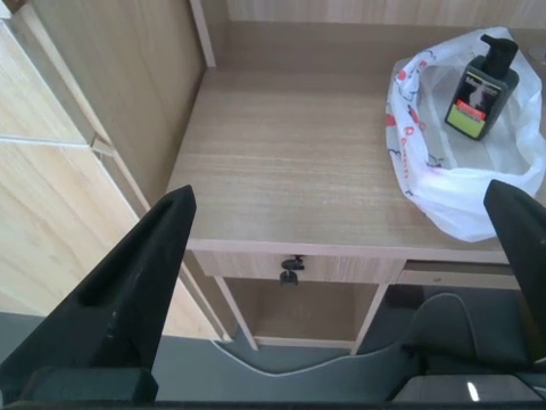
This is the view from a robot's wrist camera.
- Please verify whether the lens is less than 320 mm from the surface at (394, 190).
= no
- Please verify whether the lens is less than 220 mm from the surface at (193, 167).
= no
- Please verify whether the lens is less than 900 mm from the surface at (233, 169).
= yes
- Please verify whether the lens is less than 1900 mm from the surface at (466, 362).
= yes
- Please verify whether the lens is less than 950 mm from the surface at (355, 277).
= yes
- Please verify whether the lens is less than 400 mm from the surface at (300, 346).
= no
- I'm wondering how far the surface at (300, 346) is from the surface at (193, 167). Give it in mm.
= 726
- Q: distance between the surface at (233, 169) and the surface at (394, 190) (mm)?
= 214
